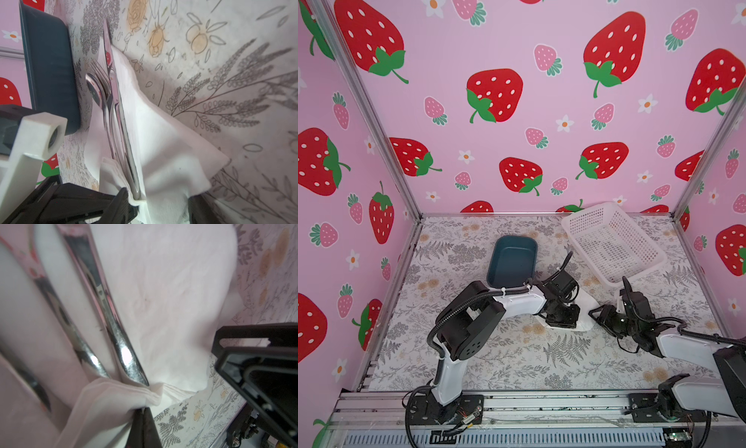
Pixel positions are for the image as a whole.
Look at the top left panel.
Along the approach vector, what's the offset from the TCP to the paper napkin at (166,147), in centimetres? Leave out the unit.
2.1
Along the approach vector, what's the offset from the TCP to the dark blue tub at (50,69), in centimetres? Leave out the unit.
18.3
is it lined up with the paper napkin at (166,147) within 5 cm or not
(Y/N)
Y
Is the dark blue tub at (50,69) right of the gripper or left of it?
left
